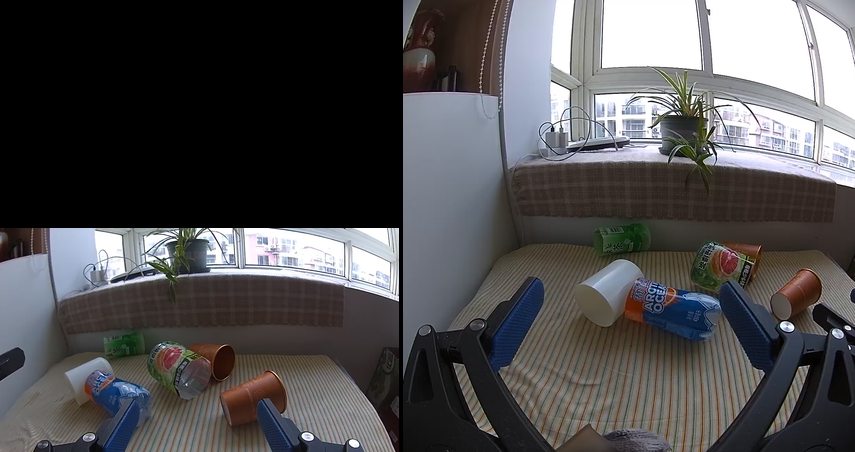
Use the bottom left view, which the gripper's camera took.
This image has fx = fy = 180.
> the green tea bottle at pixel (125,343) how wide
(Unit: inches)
About 2.3in.
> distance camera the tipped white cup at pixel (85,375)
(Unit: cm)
Approximately 28.7cm.
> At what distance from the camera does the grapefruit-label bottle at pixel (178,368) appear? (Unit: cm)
Roughly 27.4cm.
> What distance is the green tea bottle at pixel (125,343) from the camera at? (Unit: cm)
44.8cm or so.
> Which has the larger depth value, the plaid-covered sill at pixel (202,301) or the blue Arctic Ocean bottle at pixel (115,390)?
The plaid-covered sill, it's more distant.
